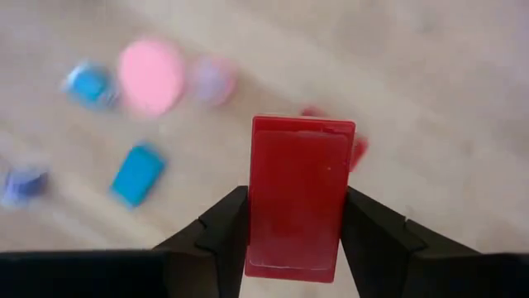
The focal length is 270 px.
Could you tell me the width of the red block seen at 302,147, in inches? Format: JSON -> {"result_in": 1.3}
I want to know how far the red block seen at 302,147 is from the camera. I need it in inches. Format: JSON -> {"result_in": 3.5}
